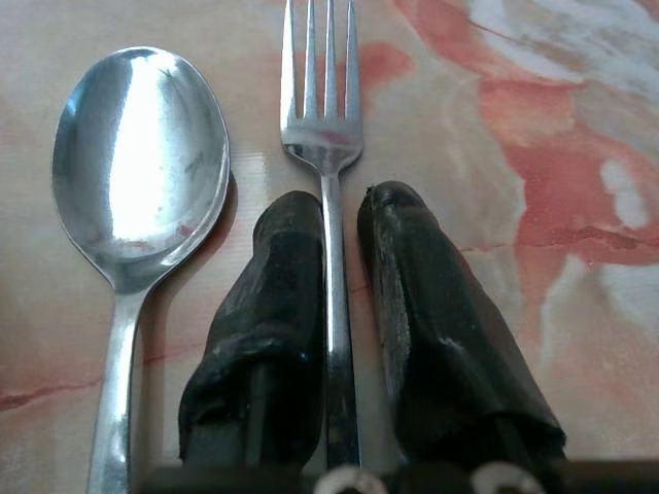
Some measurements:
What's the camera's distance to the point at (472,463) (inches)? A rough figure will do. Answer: That's 4 inches.
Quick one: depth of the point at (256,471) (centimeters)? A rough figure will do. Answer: Around 9 centimeters.
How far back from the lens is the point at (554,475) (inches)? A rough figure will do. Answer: About 4 inches from the camera.
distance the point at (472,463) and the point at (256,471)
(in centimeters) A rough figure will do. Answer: Looks like 6 centimeters.
